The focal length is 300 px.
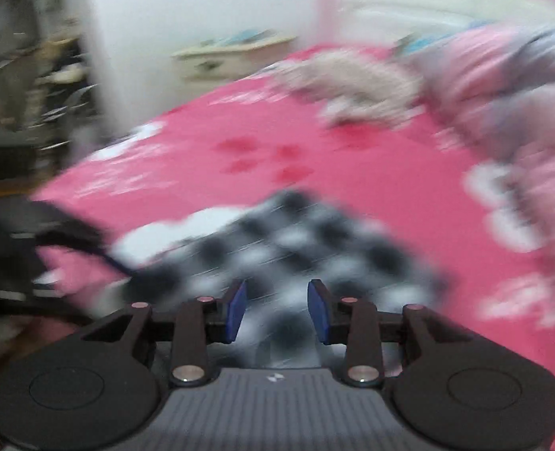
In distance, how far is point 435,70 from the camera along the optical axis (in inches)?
17.69

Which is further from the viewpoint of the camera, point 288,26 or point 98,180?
point 288,26

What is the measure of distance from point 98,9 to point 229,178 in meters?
1.53

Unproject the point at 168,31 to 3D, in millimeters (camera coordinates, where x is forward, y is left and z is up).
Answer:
(1385, 646, 1146)

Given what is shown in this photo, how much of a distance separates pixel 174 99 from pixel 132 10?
64.6 centimetres

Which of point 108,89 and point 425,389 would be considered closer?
point 425,389

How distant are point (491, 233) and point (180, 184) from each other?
1.463 feet

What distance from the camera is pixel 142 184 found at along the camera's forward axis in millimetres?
450

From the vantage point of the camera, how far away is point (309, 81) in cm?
57.0

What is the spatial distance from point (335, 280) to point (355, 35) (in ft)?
4.15

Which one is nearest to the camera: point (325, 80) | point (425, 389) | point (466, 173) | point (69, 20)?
point (425, 389)

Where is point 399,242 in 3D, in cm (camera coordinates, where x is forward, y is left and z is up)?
(30.6, -13.5, -1.9)

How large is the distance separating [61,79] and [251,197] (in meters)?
1.86

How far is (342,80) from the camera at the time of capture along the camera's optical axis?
0.50 metres

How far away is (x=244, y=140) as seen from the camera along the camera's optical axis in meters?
0.53

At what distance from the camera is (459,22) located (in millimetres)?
768

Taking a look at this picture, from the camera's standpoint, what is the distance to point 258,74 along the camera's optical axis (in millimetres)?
894

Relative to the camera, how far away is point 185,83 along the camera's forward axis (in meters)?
1.43

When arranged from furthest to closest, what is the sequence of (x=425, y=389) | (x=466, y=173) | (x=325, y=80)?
1. (x=325, y=80)
2. (x=466, y=173)
3. (x=425, y=389)

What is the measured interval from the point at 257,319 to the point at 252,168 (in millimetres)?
281

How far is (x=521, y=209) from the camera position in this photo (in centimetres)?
30.1

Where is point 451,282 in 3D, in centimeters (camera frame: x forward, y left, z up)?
(25.2, -17.2, -5.7)

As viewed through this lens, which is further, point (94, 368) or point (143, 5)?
point (143, 5)
